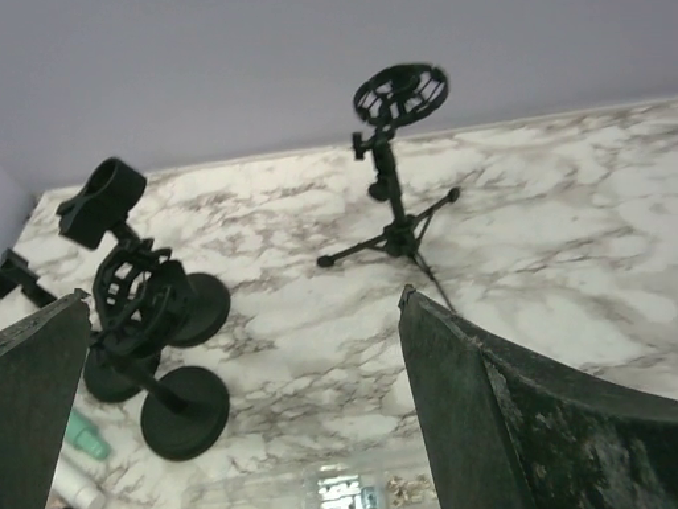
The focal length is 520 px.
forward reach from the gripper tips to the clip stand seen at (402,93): 35.7 cm
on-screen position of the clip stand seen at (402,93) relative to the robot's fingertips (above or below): above
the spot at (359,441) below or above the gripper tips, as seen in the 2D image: below
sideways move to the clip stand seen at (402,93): right 14.6 cm
